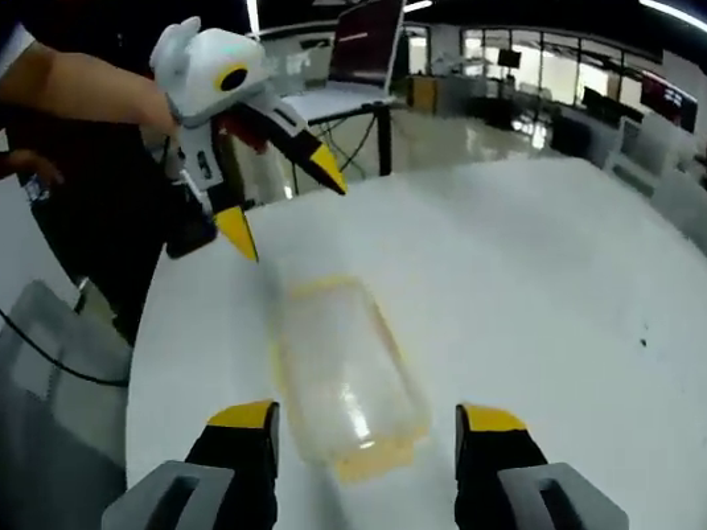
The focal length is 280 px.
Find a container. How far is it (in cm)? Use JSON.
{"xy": [344, 374], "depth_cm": 23.5}
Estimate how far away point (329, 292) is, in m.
0.307
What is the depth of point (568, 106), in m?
2.764
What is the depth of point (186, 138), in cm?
16.4
